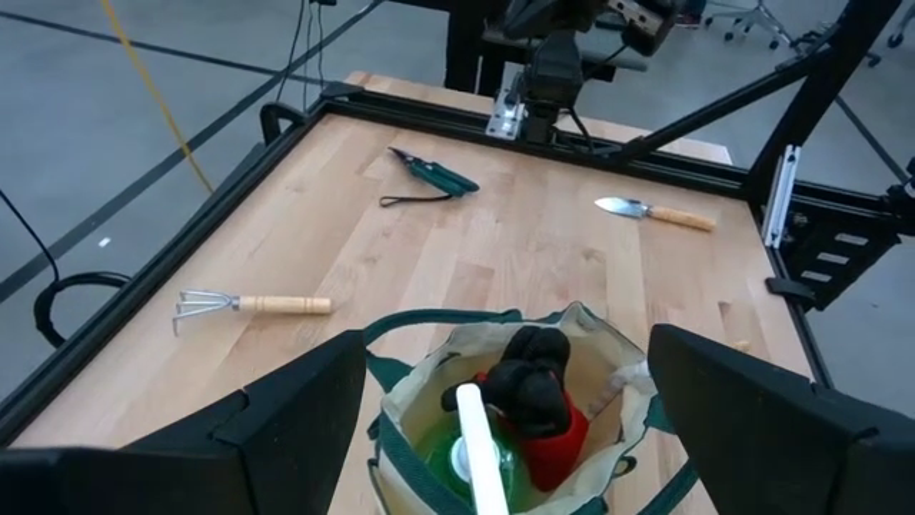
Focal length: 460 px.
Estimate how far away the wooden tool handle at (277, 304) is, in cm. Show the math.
Physical span ≈ 9.2 cm
Edge pixels: (239, 303), (330, 306)
Span in pixels = √((330 - 239)² + (306 - 303)²) = 91 px
Distance = focal length × physical span / span in pixels = 460 × 9.2 / 91 = 46.5 cm
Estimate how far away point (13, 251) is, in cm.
164.6
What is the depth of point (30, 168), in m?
2.056
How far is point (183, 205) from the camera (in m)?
1.963
